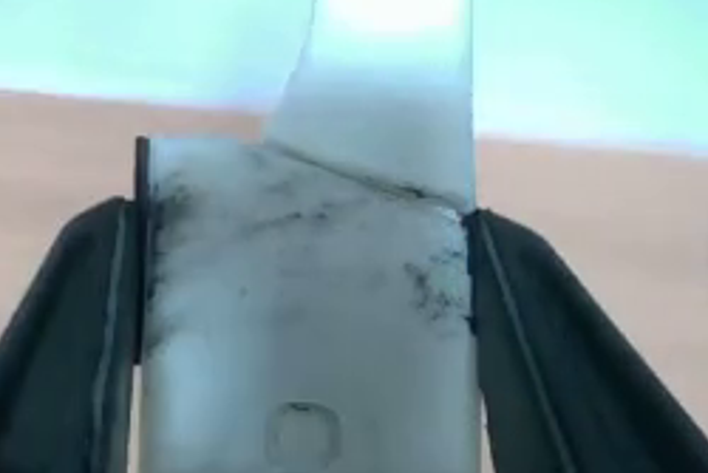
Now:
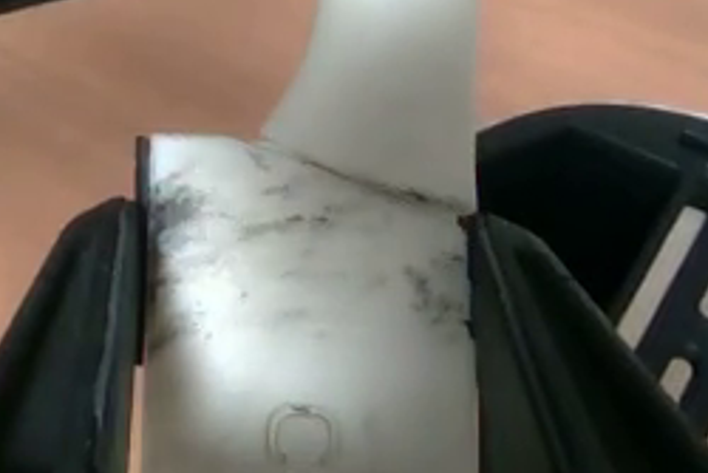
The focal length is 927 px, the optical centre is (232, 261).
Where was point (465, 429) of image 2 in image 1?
moved
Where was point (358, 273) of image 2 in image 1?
moved
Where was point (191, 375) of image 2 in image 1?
moved
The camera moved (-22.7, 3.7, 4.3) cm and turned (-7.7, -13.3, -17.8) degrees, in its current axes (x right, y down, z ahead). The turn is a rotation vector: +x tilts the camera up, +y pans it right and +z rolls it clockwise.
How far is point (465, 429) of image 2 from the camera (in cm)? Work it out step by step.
In image 1: it moved, so can't triangulate
Depth by eye ≈ 11.8 cm
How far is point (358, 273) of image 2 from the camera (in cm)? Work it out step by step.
In image 1: it moved, so can't triangulate
Depth by eye ≈ 12.0 cm
